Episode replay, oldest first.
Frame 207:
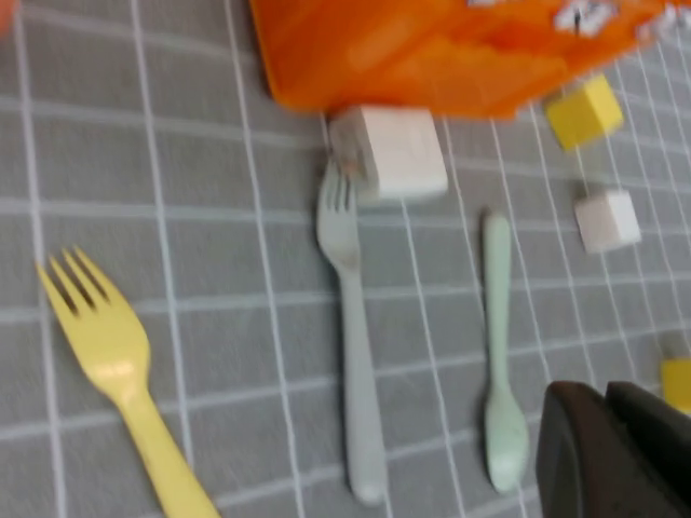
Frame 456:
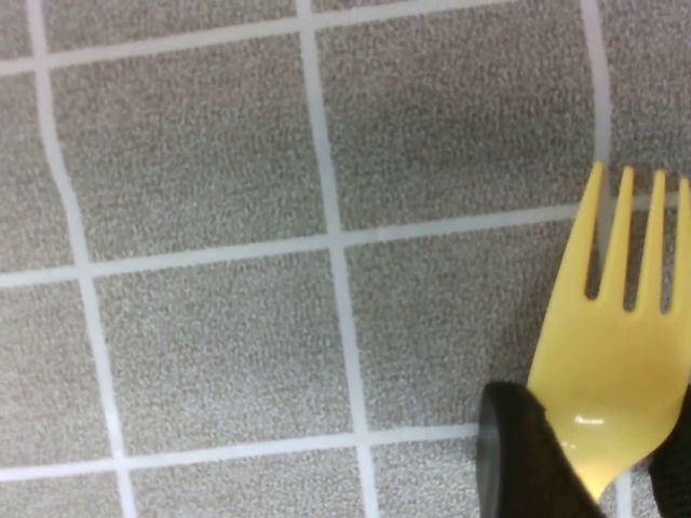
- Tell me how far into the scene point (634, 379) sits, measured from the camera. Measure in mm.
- 107 millimeters
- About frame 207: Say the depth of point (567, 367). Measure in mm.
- 442 millimeters
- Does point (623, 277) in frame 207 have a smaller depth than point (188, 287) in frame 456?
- No
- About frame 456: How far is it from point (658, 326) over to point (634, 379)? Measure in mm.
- 10 millimeters
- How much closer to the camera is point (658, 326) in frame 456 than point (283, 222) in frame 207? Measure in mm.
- 228 millimeters
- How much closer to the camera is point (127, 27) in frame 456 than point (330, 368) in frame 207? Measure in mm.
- 206 millimeters
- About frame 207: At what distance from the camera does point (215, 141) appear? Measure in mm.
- 327 millimeters
